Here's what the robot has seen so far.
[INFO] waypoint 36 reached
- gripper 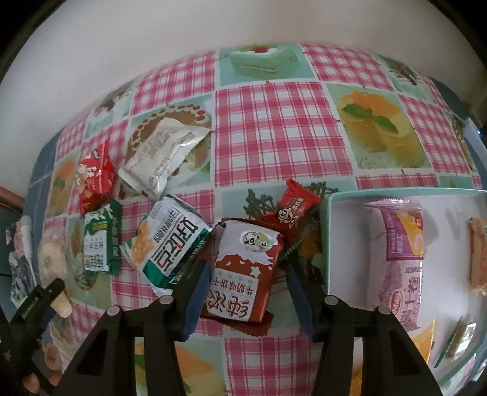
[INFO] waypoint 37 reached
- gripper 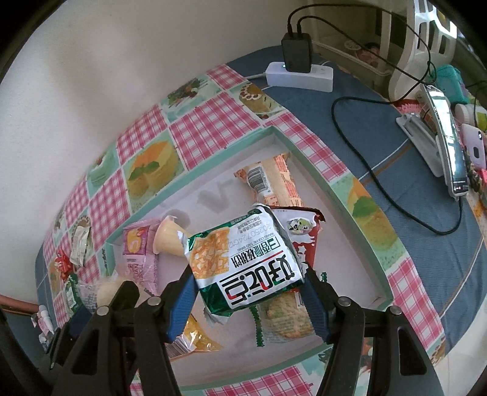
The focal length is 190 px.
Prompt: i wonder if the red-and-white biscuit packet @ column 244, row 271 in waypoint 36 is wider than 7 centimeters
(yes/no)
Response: No

